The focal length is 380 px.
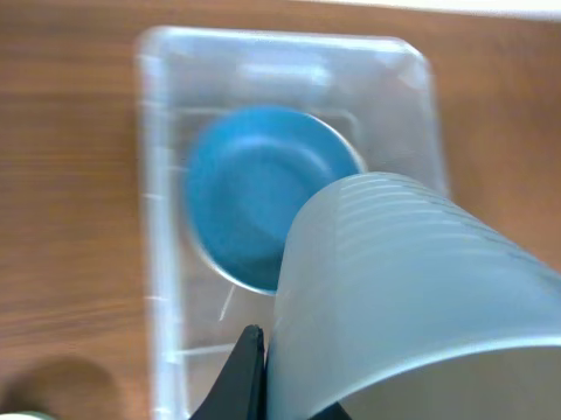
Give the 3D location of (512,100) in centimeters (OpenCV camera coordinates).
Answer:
(36.2, -17.1, 59.4)

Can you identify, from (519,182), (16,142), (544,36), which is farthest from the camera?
(544,36)

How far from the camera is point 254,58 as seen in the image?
0.38 meters

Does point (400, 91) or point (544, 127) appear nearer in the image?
point (400, 91)

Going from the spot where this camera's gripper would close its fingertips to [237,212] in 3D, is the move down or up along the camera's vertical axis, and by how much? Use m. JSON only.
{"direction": "up", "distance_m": 0.031}

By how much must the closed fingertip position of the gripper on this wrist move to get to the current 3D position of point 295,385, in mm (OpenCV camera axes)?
(5, -4, -32)

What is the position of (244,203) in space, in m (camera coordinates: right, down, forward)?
(-0.041, -0.007, 0.435)

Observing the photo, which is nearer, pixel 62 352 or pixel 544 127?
pixel 62 352

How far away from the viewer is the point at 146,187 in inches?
17.22

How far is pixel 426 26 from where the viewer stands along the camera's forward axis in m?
0.58

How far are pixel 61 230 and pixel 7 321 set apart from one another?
10.3cm

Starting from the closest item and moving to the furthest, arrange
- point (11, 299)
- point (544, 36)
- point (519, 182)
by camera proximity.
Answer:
point (11, 299) < point (519, 182) < point (544, 36)

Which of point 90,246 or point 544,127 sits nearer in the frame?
point 90,246

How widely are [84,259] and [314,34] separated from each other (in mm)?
417

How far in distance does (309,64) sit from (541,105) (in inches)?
17.41

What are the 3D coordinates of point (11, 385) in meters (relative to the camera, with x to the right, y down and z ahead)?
(-0.266, 0.173, 0.366)

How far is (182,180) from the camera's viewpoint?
1.469 feet

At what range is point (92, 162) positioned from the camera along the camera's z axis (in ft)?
1.40

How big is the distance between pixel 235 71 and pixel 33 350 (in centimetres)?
34.9

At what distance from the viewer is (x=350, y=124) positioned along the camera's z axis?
1.677 feet

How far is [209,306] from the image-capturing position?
16.75 inches

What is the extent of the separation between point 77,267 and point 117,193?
0.09 meters

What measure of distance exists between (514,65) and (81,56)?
2.093 ft

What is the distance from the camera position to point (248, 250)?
1.386 feet

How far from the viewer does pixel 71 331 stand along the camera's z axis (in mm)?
388

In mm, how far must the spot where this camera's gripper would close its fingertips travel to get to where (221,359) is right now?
354

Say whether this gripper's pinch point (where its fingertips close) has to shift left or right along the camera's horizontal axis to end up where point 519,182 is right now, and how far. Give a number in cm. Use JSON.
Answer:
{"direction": "right", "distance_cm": 35.7}
